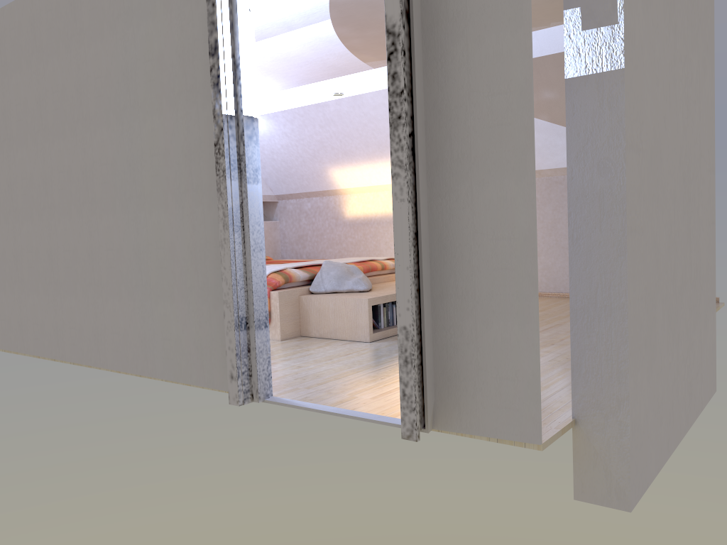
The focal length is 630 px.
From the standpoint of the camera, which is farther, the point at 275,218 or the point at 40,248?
the point at 275,218

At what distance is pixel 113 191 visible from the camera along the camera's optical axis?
3655 mm

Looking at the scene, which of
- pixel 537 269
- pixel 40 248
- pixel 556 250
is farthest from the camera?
pixel 556 250

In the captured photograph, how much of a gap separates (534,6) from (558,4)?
6.8 inches

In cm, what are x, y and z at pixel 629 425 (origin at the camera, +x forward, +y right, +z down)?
(234, 99, 57)

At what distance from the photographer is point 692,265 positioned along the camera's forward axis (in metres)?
3.30

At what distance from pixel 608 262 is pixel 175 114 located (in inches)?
88.0

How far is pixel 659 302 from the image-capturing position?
271cm

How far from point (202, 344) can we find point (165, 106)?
1.26 meters

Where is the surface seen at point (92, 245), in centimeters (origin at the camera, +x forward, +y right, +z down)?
(384, -165, -17)

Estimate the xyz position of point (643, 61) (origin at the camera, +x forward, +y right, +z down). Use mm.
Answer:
(2467, 1097, -828)

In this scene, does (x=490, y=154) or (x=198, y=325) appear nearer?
(x=490, y=154)

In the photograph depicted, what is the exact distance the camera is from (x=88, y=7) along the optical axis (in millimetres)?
3663

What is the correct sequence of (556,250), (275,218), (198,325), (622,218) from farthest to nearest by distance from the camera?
(275,218) → (556,250) → (198,325) → (622,218)

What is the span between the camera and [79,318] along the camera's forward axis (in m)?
4.00

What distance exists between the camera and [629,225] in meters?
2.32

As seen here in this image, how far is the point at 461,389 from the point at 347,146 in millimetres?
5355

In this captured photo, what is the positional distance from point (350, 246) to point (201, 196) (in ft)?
16.1

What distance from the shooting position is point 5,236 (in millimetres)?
4538

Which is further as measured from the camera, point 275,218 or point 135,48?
point 275,218

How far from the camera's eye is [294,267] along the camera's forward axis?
5.09 meters

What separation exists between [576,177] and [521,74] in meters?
0.49

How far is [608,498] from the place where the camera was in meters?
2.41
